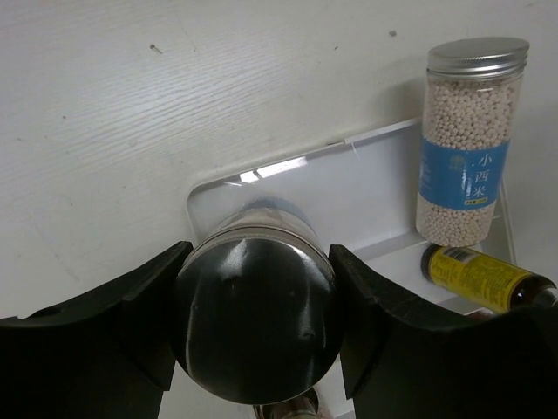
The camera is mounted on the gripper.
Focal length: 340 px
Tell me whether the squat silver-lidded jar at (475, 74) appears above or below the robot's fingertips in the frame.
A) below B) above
B
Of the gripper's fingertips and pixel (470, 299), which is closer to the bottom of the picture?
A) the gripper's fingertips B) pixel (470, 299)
B
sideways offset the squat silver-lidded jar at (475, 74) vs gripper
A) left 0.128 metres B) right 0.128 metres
B
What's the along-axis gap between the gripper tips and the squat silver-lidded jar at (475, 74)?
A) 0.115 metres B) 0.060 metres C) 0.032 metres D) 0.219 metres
A
